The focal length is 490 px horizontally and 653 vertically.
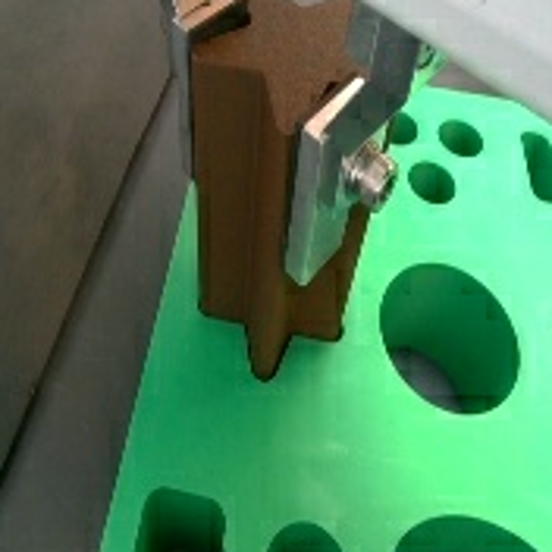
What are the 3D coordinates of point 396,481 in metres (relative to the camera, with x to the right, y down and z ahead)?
(0.039, 0.051, 0.165)

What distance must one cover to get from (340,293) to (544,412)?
0.270 feet

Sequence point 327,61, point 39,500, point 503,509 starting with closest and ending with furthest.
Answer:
point 327,61 → point 503,509 → point 39,500

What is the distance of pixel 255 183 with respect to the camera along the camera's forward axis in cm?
14.0

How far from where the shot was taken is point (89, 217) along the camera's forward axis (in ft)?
0.83

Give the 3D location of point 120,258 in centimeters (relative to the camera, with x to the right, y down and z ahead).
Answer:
(-8.4, -0.7, 25.9)

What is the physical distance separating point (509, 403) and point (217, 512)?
0.355 feet

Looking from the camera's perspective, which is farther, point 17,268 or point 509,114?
point 509,114

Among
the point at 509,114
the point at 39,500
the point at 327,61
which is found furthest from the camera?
the point at 509,114

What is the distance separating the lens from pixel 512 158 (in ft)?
0.82

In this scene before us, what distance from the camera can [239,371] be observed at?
0.584 feet

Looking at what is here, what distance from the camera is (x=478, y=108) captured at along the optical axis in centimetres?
26.6

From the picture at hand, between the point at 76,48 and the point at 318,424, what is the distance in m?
0.21

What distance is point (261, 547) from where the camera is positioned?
150 mm

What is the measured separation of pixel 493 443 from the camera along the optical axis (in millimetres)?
175

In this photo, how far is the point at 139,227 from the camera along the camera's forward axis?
27.1cm

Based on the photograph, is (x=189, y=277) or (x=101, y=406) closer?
(x=189, y=277)

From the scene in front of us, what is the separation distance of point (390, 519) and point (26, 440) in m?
0.15

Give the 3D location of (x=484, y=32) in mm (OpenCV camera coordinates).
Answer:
(28, -25, 70)

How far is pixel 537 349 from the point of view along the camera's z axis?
7.72 inches

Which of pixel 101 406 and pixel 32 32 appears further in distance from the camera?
pixel 32 32

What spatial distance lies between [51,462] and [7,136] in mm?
117

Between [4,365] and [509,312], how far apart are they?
211mm
